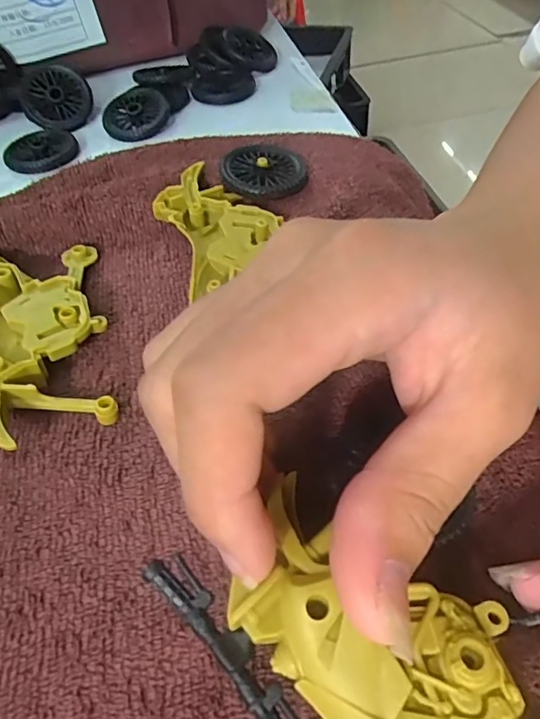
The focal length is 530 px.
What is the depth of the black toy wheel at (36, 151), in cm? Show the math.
Edges: (4, 162), (77, 142)
Actual size ~ 4.2 cm
Apparent size = sqrt((77 - 4)**2 + (162 - 142)**2) = 76 px
Distance from the camera = focal length * actual size / apparent size = 530 * 4.2 / 76 = 29.3 cm
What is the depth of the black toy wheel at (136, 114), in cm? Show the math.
Edges: (102, 114), (170, 114)
Actual size ~ 3.9 cm
Apparent size = 170 - 102 = 68 px
Distance from the camera = focal length * actual size / apparent size = 530 * 3.9 / 68 = 30.4 cm
